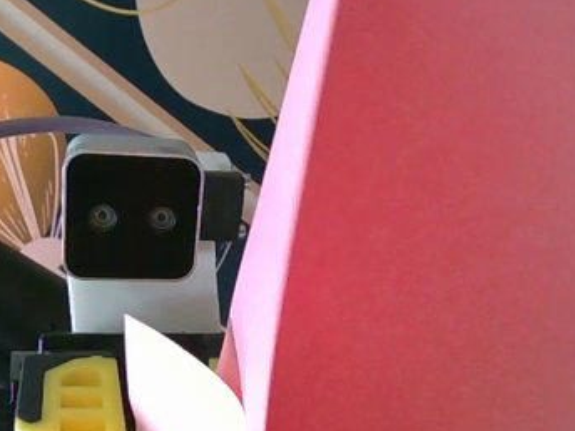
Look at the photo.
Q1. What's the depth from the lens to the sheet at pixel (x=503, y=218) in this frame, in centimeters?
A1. About 14.0 centimeters

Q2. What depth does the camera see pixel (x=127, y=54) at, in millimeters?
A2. About 718 millimeters

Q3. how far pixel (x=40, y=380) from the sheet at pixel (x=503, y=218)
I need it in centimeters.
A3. About 11.9 centimeters

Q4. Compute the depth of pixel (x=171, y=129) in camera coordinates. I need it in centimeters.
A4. About 73.8 centimeters

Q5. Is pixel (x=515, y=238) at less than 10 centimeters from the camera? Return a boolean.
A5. False

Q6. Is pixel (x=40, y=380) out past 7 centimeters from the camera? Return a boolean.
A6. True

